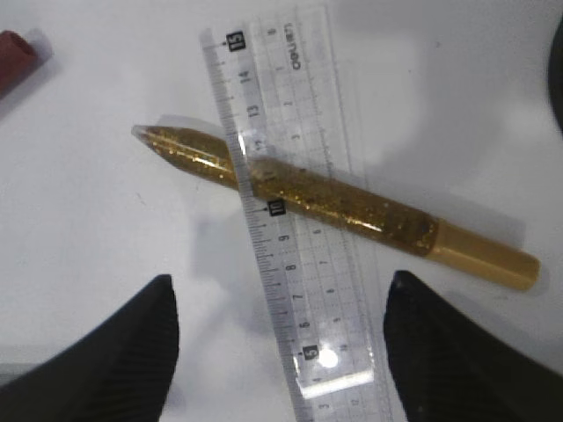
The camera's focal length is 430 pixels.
If the gold glitter glue pen near 388,221 were pulled directly toward the ruler near 270,66, would it move to the right or left in the image?
(A) right (B) left
B
To make the ruler near 270,66's bounding box enclose the gold glitter glue pen near 388,221 as well, do you extend it on the left or right side?
(A) left (B) right
B
If you slide a card upward over the picture from the bottom, which of the ruler near 270,66 or the gold glitter glue pen near 388,221 disappears later?
(A) the gold glitter glue pen (B) the ruler
B
A caption banner slides in from one edge of the photo. From which edge, top or bottom, must it come to cover the ruler near 270,66 before the gold glitter glue pen near 388,221?
(A) top (B) bottom
A
